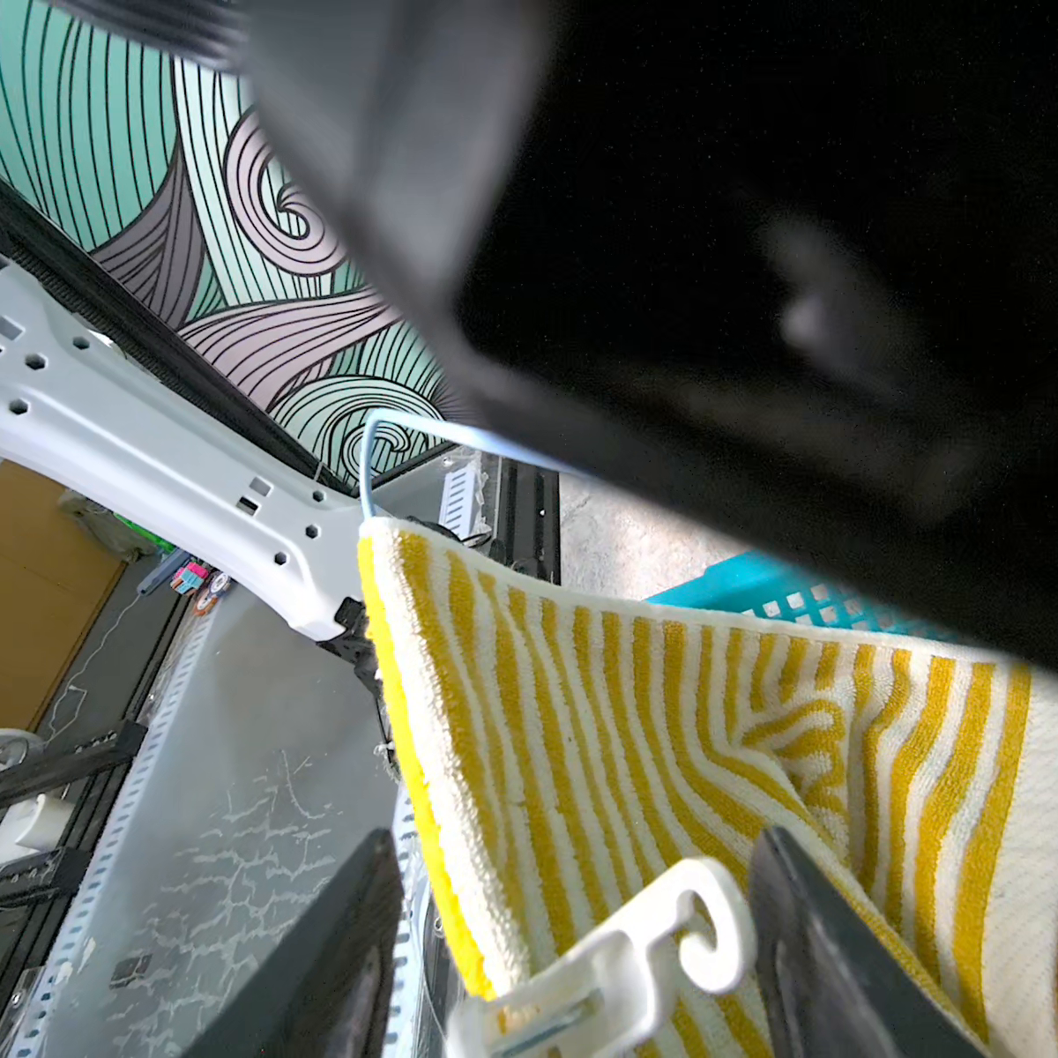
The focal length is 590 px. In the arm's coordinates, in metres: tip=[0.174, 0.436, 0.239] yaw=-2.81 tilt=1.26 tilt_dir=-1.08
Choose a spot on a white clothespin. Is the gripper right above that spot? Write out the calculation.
White clothespin: pixel (604, 997)
Going straight down, the gripper lands at: (816, 1028)
Offset right in the image ≈ 0.008 m, after correcting for the viewing angle (in raw pixels, the point is left of the landing spot)
Offset up in the image ≈ -0.017 m, after correcting for the viewing angle (in raw pixels, the point is above the landing spot)
Image right, in the arm's axes = (cos(yaw), sin(yaw)) = (cos(-2.81), sin(-2.81)) = (-0.946, -0.326)
Image up, in the arm's axes = (-sin(yaw), cos(yaw)) = (0.326, -0.946)
Move = offset right × image right + offset up × image up = 0.008 × (-0.946, -0.326) + (-0.017) × (0.326, -0.946) = (-0.013, 0.013) m
Goal = tip + move = (0.174, 0.436) + (-0.013, 0.013) = (0.161, 0.449) m
Distance to move = √((-0.013)² + 0.013²) = 0.018 m
Lined up (within 0.02 m)? 0.018 < 0.02, so yes
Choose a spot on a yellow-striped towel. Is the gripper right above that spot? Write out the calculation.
Yellow-striped towel: pixel (904, 758)
Going straight down, the gripper lands at: (816, 1028)
Offset right in the image ≈ 0.060 m
Offset up in the image ≈ 0.062 m
Image right, in the arm's axes = (cos(yaw), sin(yaw)) = (cos(-2.81), sin(-2.81)) = (-0.946, -0.326)
Image up, in the arm's axes = (-sin(yaw), cos(yaw)) = (0.326, -0.946)
Move = offset right × image right + offset up × image up = 0.060 × (-0.946, -0.326) + 0.062 × (0.326, -0.946) = (-0.037, -0.078) m
Goal = tip + move = (0.174, 0.436) + (-0.037, -0.078) = (0.137, 0.358) m
Distance to move = √((-0.037)² + (-0.078)²) = 0.086 m
Lined up (within 0.02 m)? 0.086 ≥ 0.02, so no
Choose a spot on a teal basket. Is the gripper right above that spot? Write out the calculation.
Teal basket: pixel (751, 582)
Going straight down, the gripper lands at: (816, 1028)
Offset right in the image ≈ 0.026 m, after correcting for the viewing angle (in raw pixels, the point is left of the landing spot)
Offset up in the image ≈ 0.135 m
Image right, in the arm's axes = (cos(yaw), sin(yaw)) = (cos(-2.81), sin(-2.81)) = (-0.946, -0.326)
Image up, in the arm's axes = (-sin(yaw), cos(yaw)) = (0.326, -0.946)
Move = offset right × image right + offset up × image up = 0.026 × (-0.946, -0.326) + 0.135 × (0.326, -0.946) = (0.019, -0.136) m
Goal = tip + move = (0.174, 0.436) + (0.019, -0.136) = (0.193, 0.300) m
Distance to move = √(0.019² + (-0.136)²) = 0.137 m
Lined up (within 0.02 m)? 0.137 ≥ 0.02, so no
